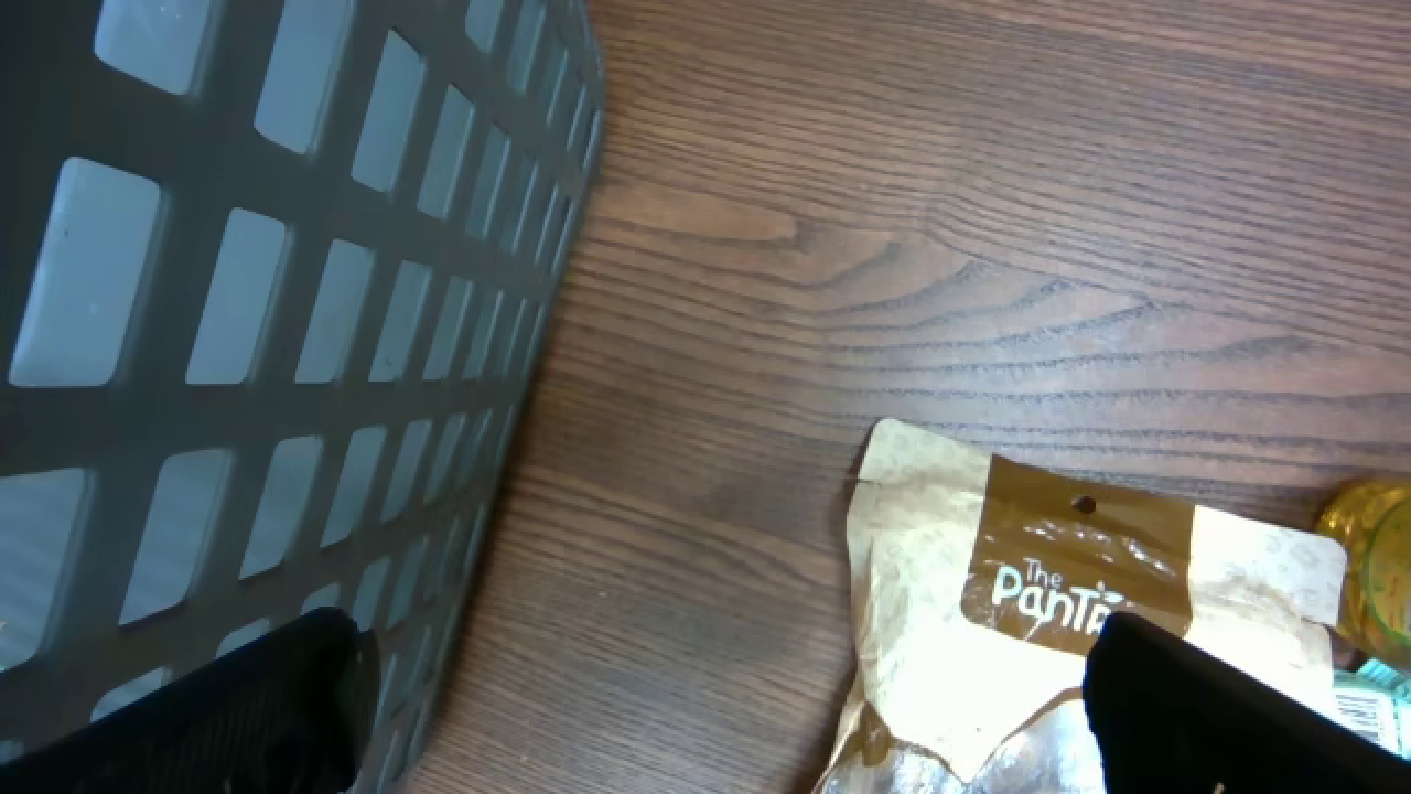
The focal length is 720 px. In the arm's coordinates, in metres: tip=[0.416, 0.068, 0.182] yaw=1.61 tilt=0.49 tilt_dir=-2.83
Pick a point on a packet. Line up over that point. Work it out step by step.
Packet: at (1002, 552)
Going straight down, the gripper lands at: (772, 494)
Offset right in the image ≈ 0.079 m
Offset up in the image ≈ -0.014 m
Image right, in the arm's axes = (cos(yaw), sin(yaw)) = (cos(1.61), sin(1.61)) = (-0.039, 0.999)
Image up, in the arm's axes = (-sin(yaw), cos(yaw)) = (-0.999, -0.039)
Move = offset right × image right + offset up × image up = 0.079 × (-0.039, 0.999) + (-0.014) × (-0.999, -0.039) = (0.011, 0.079) m
Target = tip + move = (0.416, 0.068) + (0.011, 0.079) = (0.427, 0.147) m
Length of the move = √(0.011² + 0.079²) = 0.080 m
Lined up already (within 0.02 m)? 0.080 ≥ 0.02, so no
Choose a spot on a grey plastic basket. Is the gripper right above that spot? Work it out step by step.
Grey plastic basket: at (296, 173)
Going straight down, the gripper lands at: (772, 494)
Offset right in the image ≈ -0.077 m
Offset up in the image ≈ 0.074 m
Image right, in the arm's axes = (cos(yaw), sin(yaw)) = (cos(1.61), sin(1.61)) = (-0.039, 0.999)
Image up, in the arm's axes = (-sin(yaw), cos(yaw)) = (-0.999, -0.039)
Move = offset right × image right + offset up × image up = -0.077 × (-0.039, 0.999) + 0.074 × (-0.999, -0.039) = (-0.071, -0.080) m
Target = tip + move = (0.416, 0.068) + (-0.071, -0.080) = (0.345, -0.012) m
Length of the move = √((-0.071)² + (-0.080)²) = 0.107 m
Lined up (within 0.02 m)? 0.107 ≥ 0.02, so no
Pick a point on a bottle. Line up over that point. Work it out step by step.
Bottle: at (1363, 519)
Going straight down, the gripper lands at: (772, 494)
Offset right in the image ≈ 0.193 m
Offset up in the image ≈ -0.001 m
Image right, in the arm's axes = (cos(yaw), sin(yaw)) = (cos(1.61), sin(1.61)) = (-0.039, 0.999)
Image up, in the arm's axes = (-sin(yaw), cos(yaw)) = (-0.999, -0.039)
Move = offset right × image right + offset up × image up = 0.193 × (-0.039, 0.999) + (-0.001) × (-0.999, -0.039) = (-0.007, 0.193) m
Target = tip + move = (0.416, 0.068) + (-0.007, 0.193) = (0.409, 0.261) m
Length of the move = √((-0.007)² + 0.193²) = 0.193 m
Lined up already (within 0.02 m)? 0.193 ≥ 0.02, so no
